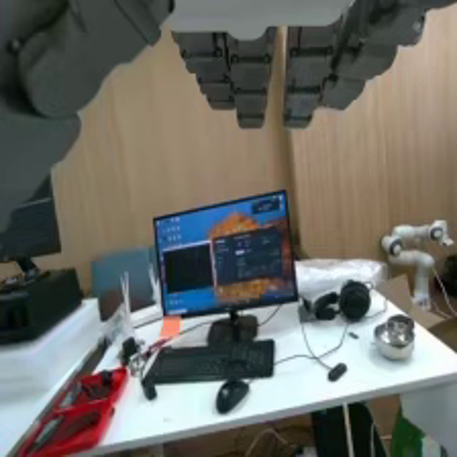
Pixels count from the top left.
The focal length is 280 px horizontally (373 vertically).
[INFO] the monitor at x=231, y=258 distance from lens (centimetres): 110.9
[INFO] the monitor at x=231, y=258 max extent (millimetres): 535
